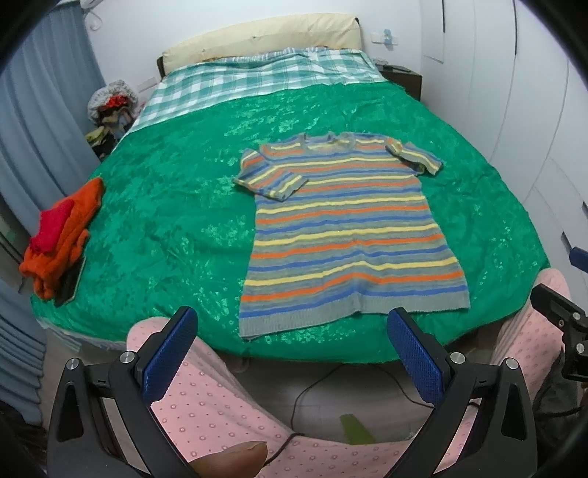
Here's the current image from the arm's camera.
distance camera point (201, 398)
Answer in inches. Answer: 8.4 inches
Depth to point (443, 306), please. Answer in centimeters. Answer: 29.8 centimeters
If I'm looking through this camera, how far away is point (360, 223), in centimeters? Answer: 41.8 centimeters
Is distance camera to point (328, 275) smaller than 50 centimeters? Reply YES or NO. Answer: YES
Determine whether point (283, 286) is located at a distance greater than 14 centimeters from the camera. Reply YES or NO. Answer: YES
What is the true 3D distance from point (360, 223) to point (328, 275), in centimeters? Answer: 13.0 centimeters
